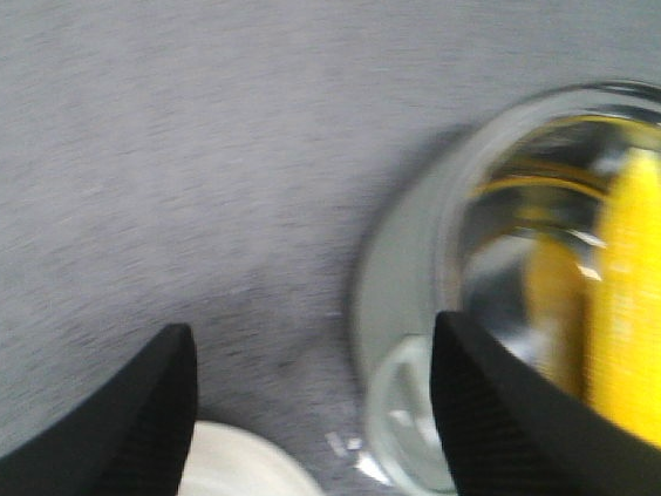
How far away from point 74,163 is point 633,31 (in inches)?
17.95

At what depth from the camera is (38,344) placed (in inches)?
12.73

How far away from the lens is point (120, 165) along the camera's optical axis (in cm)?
36.0

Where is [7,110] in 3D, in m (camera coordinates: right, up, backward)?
(-0.202, 0.086, -0.354)

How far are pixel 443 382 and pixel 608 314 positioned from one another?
0.224 metres

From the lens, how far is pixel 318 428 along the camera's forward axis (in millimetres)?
343

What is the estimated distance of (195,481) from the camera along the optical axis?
12.01 inches

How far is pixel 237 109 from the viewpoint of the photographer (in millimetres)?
389

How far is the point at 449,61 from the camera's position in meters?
0.436

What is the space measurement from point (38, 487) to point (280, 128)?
342 millimetres

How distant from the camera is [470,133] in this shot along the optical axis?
0.421m

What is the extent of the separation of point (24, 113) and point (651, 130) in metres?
0.366

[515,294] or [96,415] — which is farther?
[515,294]

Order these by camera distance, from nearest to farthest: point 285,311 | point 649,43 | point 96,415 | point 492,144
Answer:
1. point 96,415
2. point 492,144
3. point 285,311
4. point 649,43

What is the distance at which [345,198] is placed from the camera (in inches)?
15.27

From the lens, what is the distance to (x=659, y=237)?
299 mm

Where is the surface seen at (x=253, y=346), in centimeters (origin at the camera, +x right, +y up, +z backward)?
(-4.6, -5.9, -35.0)

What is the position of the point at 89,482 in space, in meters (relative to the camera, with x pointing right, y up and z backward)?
(-0.028, -0.028, -0.070)

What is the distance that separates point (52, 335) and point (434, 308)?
213mm

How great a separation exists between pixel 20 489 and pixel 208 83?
0.354m

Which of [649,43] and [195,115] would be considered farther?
[649,43]

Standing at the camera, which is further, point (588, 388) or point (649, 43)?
point (649, 43)

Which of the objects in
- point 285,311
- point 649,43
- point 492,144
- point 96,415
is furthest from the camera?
point 649,43
